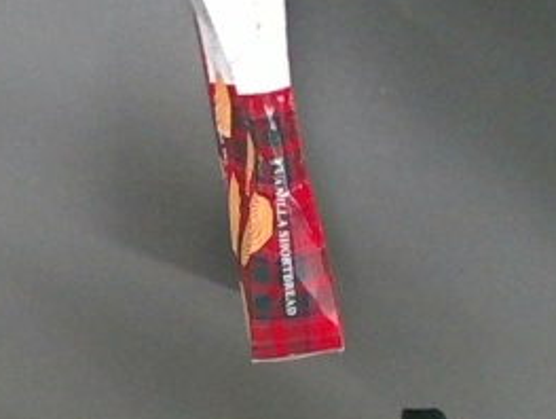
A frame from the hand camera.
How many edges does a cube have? Twelve edges
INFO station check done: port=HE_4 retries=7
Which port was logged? The logged port was HE_4.
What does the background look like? It is a plain grey surface.
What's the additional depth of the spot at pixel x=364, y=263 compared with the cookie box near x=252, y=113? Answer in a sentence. The depth of the spot at pixel x=364, y=263 exceeds that of the cookie box near x=252, y=113 by 12.4cm.
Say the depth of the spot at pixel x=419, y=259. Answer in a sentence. The camera is separated from the spot at pixel x=419, y=259 by 46.8cm.
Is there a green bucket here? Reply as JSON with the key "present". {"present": false}
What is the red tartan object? It is a package of vanilla shortbread.
